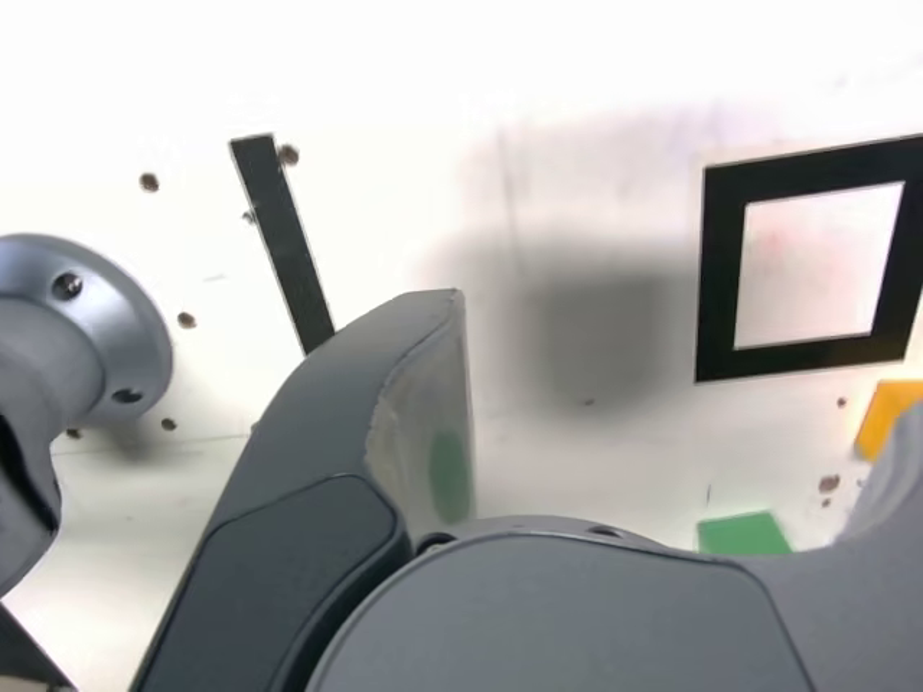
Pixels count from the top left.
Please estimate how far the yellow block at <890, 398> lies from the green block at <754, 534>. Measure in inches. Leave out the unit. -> 4.0
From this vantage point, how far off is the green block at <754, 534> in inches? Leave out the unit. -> 12.4
